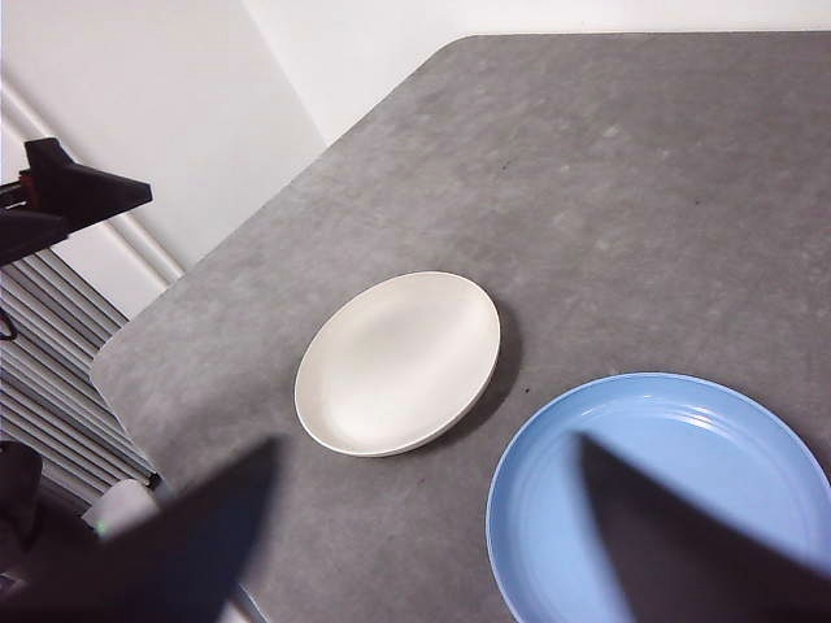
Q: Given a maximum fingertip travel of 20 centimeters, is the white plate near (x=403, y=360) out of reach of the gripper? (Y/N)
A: Y
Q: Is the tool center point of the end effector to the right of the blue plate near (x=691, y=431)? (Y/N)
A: N
